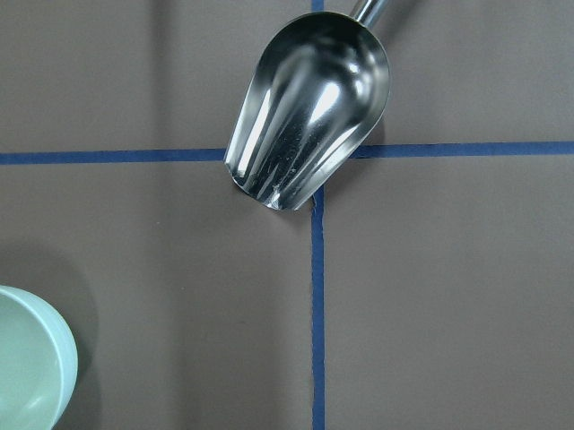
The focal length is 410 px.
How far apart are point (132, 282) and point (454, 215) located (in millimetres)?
268

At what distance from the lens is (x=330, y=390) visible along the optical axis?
1.096 ft

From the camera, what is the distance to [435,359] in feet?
1.071

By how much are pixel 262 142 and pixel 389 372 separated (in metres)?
0.207

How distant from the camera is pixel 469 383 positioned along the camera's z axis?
1.063 ft

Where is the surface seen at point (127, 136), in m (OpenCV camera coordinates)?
(-0.134, -0.065, 0.348)

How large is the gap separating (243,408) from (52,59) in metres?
0.336

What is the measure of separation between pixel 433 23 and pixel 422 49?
0.86 inches

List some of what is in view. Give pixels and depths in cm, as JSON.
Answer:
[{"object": "metal scoop", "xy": [309, 107], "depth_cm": 31.0}]

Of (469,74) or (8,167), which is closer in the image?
(469,74)

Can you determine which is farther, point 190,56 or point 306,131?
point 190,56

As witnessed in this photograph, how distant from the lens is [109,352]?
13.83 inches

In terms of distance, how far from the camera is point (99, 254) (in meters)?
0.351

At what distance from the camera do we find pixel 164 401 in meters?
0.347

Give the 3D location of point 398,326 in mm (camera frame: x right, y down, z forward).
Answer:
(88, 90, 329)

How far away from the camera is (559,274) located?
1.042 ft

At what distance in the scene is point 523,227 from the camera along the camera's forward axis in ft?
1.048
